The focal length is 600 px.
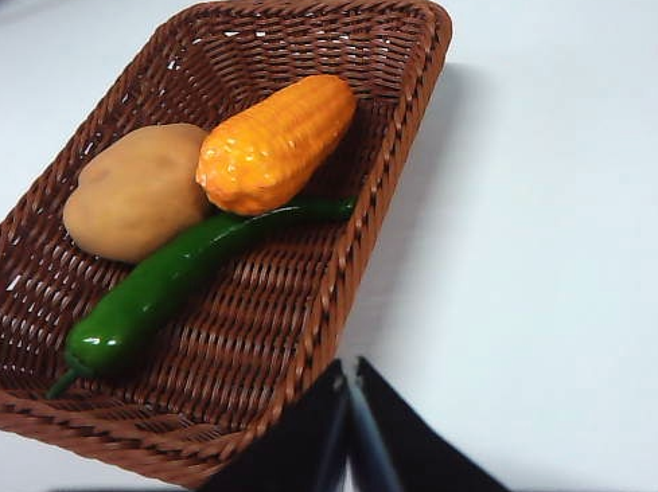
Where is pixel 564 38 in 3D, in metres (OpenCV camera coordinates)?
(0.162, -0.143, 0.418)

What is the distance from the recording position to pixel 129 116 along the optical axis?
0.37 metres

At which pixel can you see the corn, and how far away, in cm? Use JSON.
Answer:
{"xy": [276, 143], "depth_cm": 28.9}

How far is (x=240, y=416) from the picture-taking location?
0.27m

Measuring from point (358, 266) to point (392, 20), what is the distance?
0.19 m

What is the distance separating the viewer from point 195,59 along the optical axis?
41.3cm

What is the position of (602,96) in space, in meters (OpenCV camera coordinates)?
(0.169, -0.093, 0.374)

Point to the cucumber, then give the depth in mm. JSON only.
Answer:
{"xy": [171, 284], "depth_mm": 295}

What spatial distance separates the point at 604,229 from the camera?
311mm

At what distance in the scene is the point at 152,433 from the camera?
0.729 ft

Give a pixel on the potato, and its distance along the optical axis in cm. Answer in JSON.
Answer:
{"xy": [136, 188], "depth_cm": 30.2}

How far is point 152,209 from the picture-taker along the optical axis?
11.93 inches

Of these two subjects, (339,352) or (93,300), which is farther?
(93,300)

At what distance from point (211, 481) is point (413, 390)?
8.14 inches

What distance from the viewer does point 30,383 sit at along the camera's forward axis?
286mm

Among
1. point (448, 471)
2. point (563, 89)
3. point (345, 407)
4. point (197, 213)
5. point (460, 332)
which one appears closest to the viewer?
point (448, 471)

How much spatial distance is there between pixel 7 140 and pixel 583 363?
1.461 feet

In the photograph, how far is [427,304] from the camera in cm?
30.6

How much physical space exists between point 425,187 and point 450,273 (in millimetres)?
65

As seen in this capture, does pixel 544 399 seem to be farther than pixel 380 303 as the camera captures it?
No
